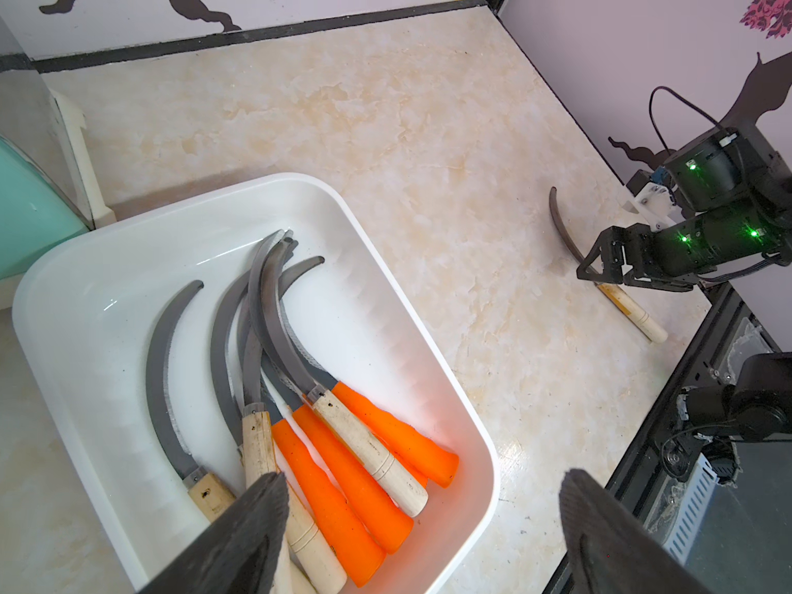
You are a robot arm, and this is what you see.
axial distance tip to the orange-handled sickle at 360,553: 104 millimetres.
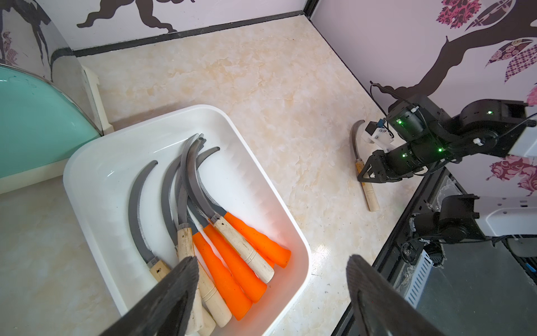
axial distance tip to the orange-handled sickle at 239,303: 107 millimetres.
